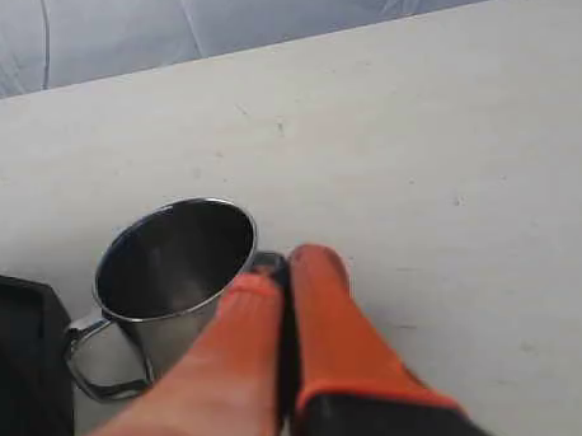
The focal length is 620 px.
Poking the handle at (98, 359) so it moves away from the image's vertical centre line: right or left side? right
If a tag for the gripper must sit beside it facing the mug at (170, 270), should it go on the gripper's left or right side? left
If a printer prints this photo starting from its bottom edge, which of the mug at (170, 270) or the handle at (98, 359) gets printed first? the handle
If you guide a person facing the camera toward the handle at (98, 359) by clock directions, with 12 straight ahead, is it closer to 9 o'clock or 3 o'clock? 3 o'clock
